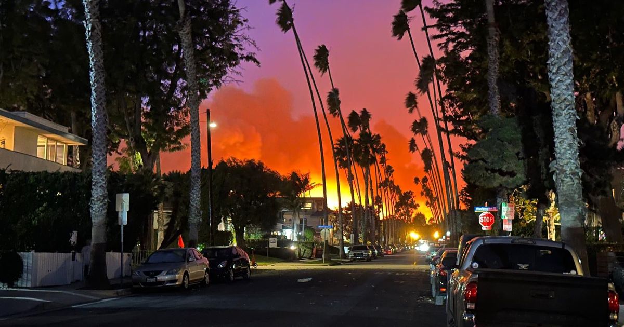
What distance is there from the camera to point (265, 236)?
74562mm

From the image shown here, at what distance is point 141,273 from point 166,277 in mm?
898

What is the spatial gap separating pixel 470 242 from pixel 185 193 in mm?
38696

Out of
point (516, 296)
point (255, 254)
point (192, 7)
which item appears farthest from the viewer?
point (255, 254)

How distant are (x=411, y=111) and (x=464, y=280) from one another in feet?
225

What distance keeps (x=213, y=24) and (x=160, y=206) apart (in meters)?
12.5

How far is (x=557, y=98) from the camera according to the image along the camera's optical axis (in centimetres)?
1820

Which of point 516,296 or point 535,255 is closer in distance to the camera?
point 516,296

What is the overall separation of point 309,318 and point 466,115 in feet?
120

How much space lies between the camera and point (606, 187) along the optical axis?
99.7 ft

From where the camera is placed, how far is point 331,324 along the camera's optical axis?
12539 mm

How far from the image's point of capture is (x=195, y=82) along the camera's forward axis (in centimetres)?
3341

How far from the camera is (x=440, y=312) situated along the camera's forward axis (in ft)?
50.6

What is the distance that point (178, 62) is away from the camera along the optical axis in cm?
3919

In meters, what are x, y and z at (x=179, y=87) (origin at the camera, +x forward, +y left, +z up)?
(40.28, 8.32, 4.74)

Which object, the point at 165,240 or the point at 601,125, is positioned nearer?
the point at 601,125

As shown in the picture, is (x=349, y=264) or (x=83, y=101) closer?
(x=83, y=101)

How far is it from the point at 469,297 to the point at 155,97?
32.4 meters

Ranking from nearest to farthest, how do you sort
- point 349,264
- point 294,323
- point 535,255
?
point 535,255, point 294,323, point 349,264

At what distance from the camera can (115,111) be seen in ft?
129

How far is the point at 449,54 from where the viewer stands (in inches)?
1549

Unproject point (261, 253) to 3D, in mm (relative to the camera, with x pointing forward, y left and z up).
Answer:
(64188, 5061, -9005)

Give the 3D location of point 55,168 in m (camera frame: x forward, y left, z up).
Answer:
(38.03, 15.15, -0.32)
